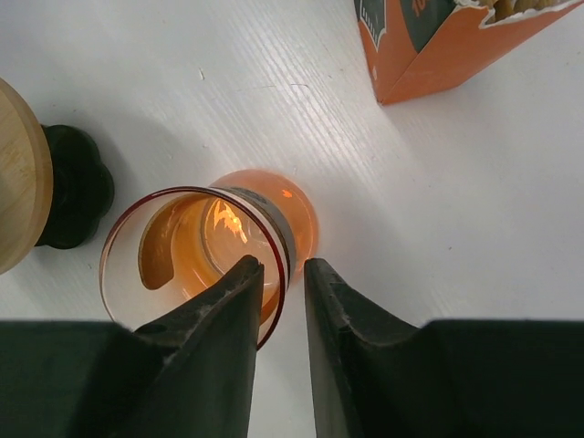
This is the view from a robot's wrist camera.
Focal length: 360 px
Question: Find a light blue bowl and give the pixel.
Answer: There isn't a light blue bowl in this view.

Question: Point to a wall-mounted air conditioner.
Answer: No wall-mounted air conditioner in view, so I can't say.

